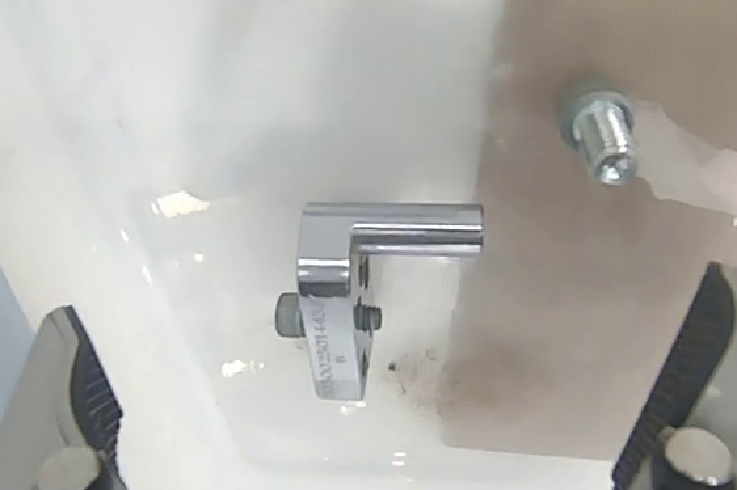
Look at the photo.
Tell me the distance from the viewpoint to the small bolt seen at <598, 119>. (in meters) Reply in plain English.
In this image, the depth of the small bolt seen at <598, 119> is roughly 0.106 m.
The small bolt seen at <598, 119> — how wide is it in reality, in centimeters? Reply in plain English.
To grasp the small bolt seen at <598, 119>, the gripper must open about 1.2 cm.
